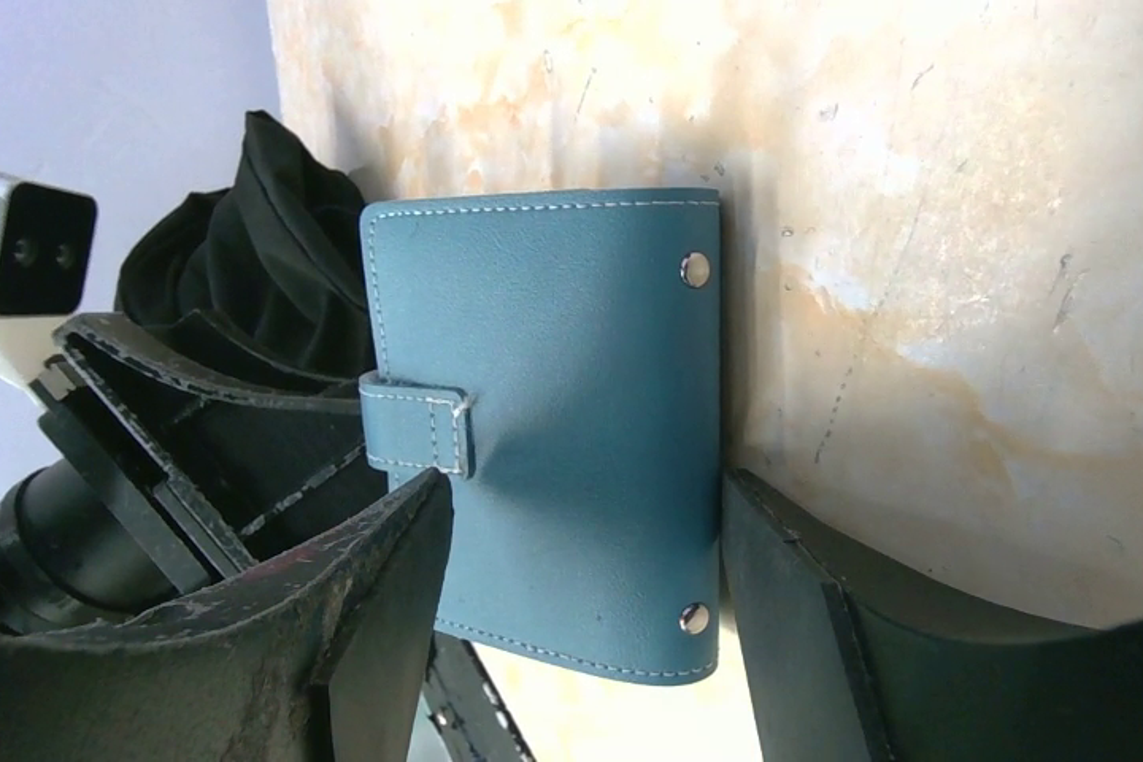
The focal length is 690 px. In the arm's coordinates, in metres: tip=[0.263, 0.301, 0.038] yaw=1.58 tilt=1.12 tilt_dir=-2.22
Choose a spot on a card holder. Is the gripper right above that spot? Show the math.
Card holder: at (540, 392)
Spot straight below the gripper: (590, 479)
Error right in the picture ≈ -0.005 m
Error up in the picture ≈ 0.019 m
Picture right, in the arm's axes = (cos(yaw), sin(yaw)) = (cos(1.58), sin(1.58)) = (-0.009, 1.000)
Picture up, in the arm's axes = (-sin(yaw), cos(yaw)) = (-1.000, -0.009)
Move = error right * picture right + error up * picture up = -0.005 * (-0.009, 1.000) + 0.019 * (-1.000, -0.009) = (-0.019, -0.005) m
Goal = tip + move = (0.263, 0.301) + (-0.019, -0.005) = (0.244, 0.296) m
Distance to move = sqrt((-0.019)^2 + (-0.005)^2) = 0.01965 m
Lined up (within 0.02 m)? 0.01965 < 0.02, so yes
